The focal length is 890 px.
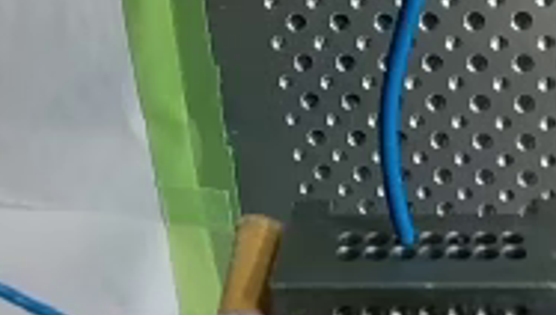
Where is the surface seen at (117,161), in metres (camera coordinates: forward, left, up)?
(0.479, 0.081, -0.002)

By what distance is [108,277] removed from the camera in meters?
0.53

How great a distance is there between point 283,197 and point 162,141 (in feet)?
0.22

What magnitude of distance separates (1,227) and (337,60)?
9.59 inches

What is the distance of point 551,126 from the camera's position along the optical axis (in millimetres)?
387

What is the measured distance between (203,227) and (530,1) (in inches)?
8.42

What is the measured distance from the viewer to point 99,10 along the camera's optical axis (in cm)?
43.1

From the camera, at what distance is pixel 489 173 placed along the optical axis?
413mm

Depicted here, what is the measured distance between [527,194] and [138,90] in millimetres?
193

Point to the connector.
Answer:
(426, 298)

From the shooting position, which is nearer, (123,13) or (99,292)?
(123,13)

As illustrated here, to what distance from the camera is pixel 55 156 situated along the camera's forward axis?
494mm

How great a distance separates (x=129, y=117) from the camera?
45.9 centimetres

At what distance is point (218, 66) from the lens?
1.390 feet

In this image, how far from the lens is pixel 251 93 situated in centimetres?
42.6

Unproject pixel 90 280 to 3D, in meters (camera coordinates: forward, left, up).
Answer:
(0.534, 0.104, -0.069)

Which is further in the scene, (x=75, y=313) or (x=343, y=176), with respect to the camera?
(x=75, y=313)

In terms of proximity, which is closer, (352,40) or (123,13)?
(352,40)
